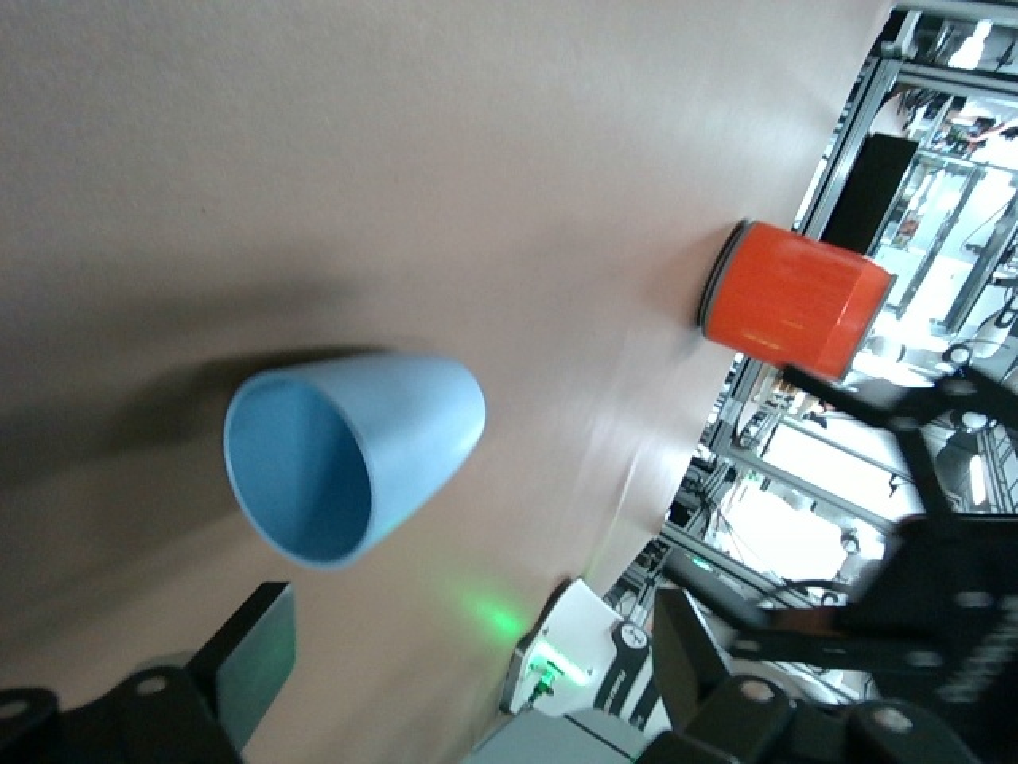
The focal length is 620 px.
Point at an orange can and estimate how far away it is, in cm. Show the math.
Position in the image: (789, 298)
Endpoints: (712, 274), (869, 327)
Size in pixels = sqrt((869 - 712)**2 + (327 - 274)**2) = 166 px
Physical size ~ 20.3 cm
Distance = focal length * physical size / size in pixels = 620 * 20.3 / 166 = 75.8 cm
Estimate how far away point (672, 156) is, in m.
0.530
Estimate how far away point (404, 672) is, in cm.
51.7
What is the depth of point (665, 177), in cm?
54.0
